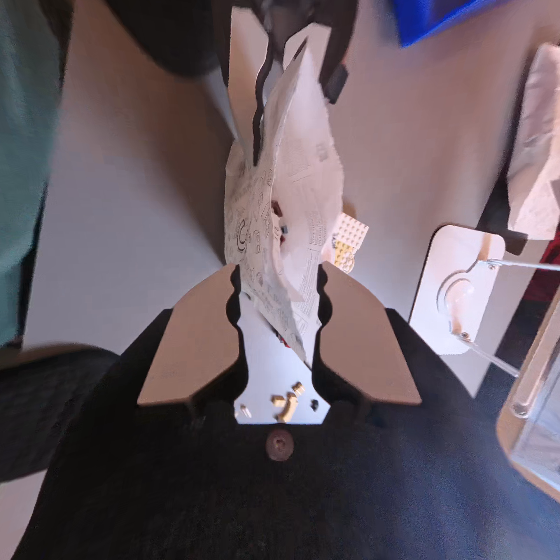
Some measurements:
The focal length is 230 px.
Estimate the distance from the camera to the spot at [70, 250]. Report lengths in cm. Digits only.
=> 24
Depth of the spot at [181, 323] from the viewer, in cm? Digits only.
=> 9
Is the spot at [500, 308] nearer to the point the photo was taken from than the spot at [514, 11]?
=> No.
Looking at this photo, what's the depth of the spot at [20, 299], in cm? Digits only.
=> 24
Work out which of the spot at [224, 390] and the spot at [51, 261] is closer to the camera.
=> spot at [224, 390]
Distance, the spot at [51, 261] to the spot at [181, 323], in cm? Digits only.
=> 25
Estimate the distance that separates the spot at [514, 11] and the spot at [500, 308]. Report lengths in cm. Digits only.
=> 45
